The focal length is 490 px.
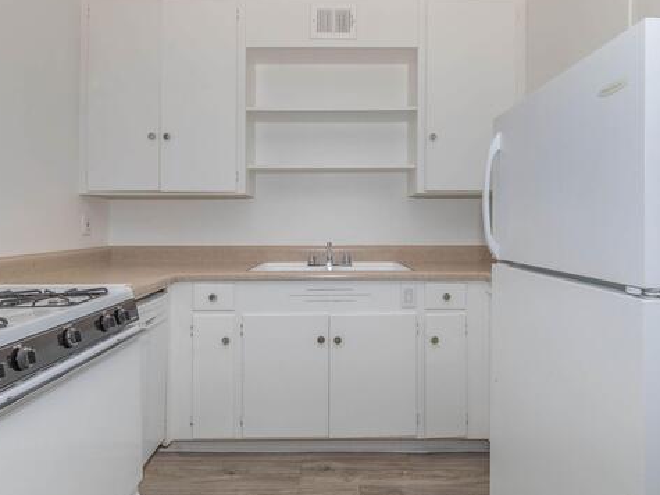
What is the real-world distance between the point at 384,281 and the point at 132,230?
1524 millimetres

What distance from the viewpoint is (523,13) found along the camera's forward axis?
2.48 metres

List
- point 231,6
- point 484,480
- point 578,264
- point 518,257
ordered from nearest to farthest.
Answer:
point 578,264, point 518,257, point 484,480, point 231,6

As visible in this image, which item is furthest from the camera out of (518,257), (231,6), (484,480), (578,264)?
(231,6)

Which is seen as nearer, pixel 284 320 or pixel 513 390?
pixel 513 390

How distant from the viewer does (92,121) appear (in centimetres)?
245

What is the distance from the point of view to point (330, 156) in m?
2.79

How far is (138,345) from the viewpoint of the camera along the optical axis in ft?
5.04

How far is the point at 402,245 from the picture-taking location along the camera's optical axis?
2.81m

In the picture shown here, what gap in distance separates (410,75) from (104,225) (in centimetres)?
193

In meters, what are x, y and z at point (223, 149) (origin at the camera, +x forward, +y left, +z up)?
(2.47, 0.55, 0.50)

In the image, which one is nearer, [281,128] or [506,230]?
[506,230]

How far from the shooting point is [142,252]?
278 centimetres

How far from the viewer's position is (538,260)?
3.80 feet

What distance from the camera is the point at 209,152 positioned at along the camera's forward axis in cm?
246

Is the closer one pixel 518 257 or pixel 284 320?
pixel 518 257

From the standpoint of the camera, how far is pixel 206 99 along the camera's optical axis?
2.46 m

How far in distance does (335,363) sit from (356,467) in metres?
0.46

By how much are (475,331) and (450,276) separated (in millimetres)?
286

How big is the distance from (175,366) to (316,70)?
176cm

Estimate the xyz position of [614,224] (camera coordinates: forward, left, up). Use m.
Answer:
(0.87, -0.50, 0.04)

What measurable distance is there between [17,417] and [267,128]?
6.93ft

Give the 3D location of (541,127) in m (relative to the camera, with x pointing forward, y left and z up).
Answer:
(1.14, -0.49, 0.28)
